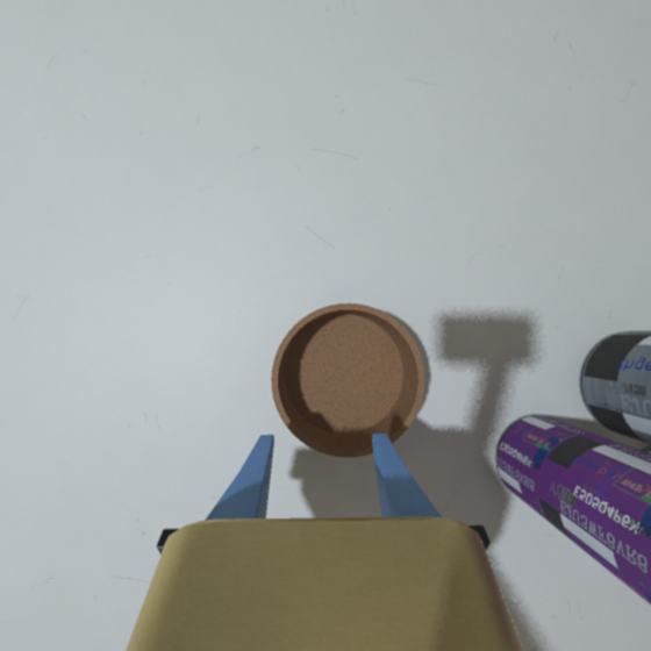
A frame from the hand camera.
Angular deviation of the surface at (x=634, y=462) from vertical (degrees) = 0
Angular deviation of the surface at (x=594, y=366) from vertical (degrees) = 0
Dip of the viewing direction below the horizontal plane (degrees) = 88
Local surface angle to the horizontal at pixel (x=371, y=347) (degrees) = 0
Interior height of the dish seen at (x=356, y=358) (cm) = 2.7
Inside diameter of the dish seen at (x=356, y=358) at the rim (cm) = 7.6
